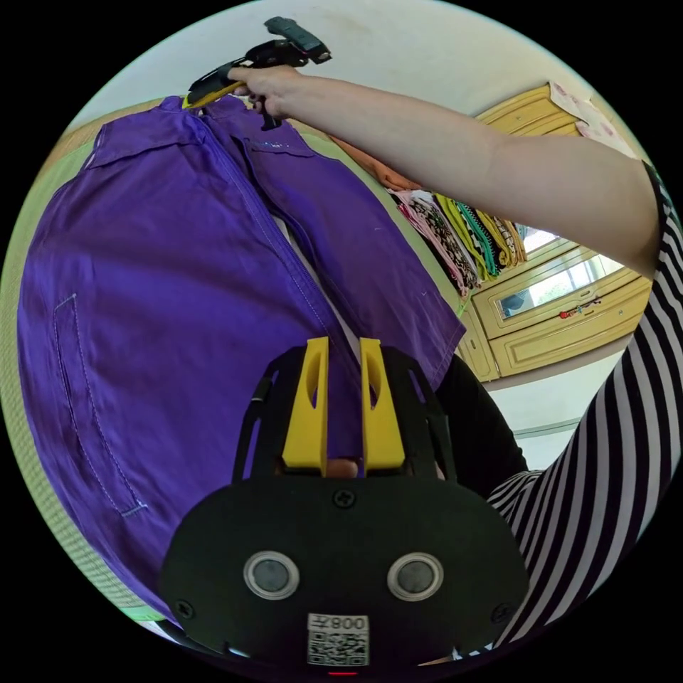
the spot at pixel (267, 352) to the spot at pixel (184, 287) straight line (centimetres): 11
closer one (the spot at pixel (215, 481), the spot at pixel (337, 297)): spot at pixel (215, 481)
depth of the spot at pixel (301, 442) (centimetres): 7
